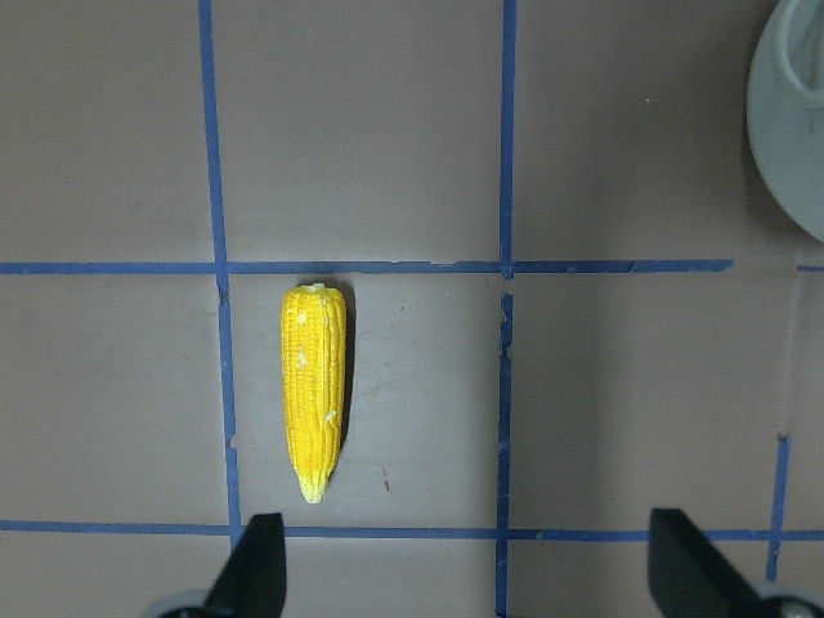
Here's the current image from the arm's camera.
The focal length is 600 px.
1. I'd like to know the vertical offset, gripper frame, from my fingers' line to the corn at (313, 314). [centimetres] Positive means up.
2.0
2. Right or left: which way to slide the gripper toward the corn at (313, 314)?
left
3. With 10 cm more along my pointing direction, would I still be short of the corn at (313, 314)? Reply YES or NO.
YES
